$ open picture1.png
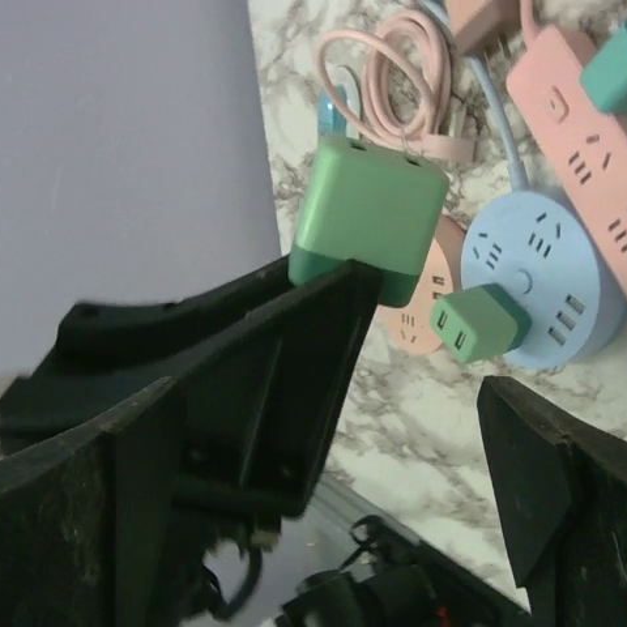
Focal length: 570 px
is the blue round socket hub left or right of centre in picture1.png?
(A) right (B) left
A
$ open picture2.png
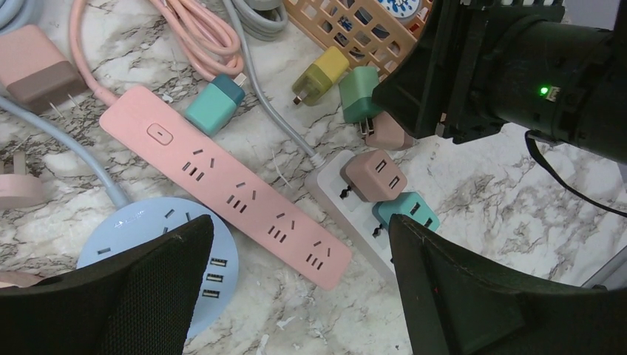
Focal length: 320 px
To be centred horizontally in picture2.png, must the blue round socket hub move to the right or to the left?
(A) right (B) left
A
